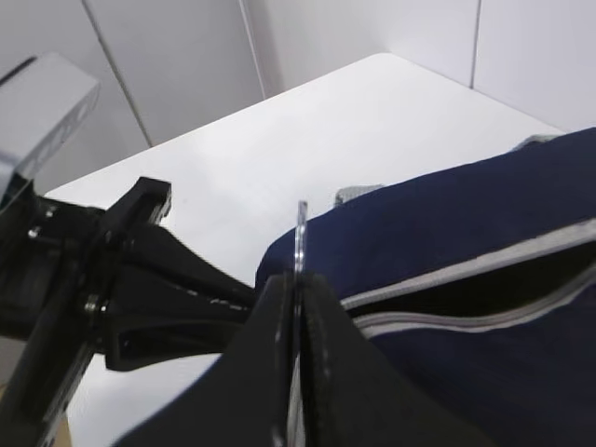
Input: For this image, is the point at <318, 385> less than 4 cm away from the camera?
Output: No.
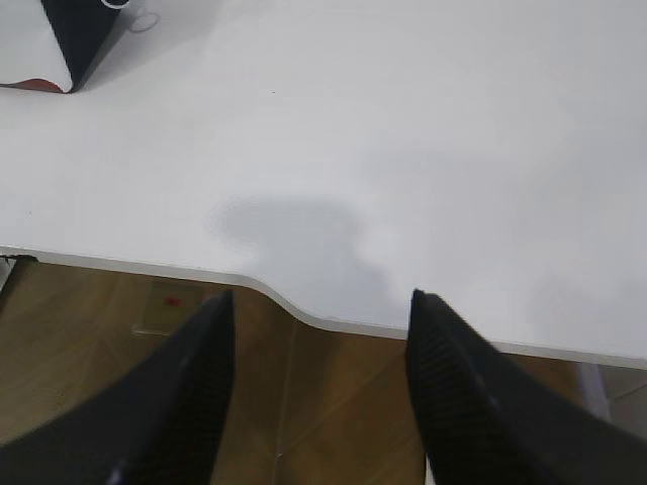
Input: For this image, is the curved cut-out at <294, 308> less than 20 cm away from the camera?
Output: No.
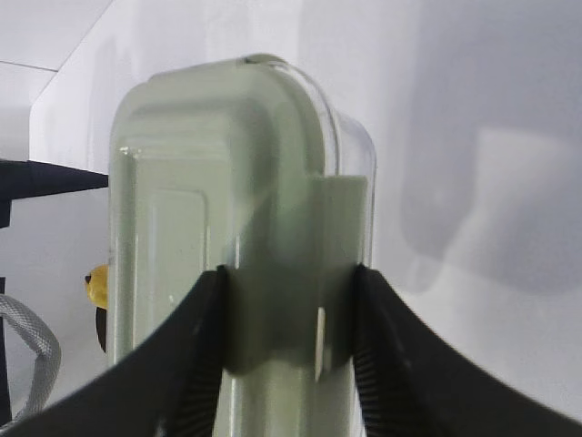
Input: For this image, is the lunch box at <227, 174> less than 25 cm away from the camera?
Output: Yes.
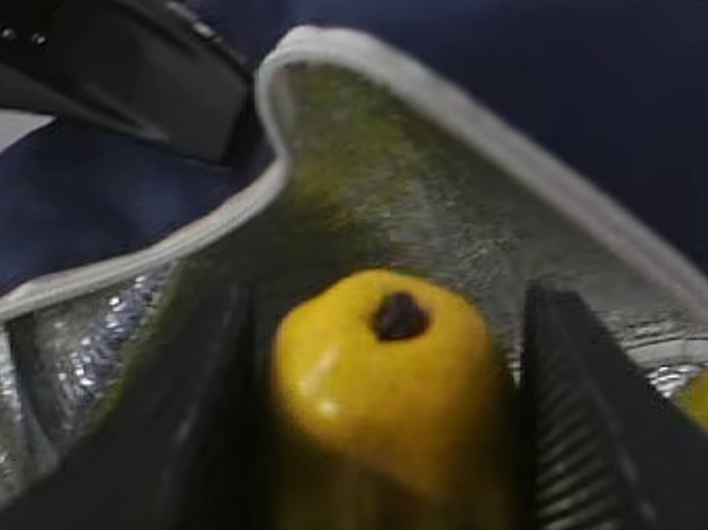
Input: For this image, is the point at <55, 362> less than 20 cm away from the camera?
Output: No.
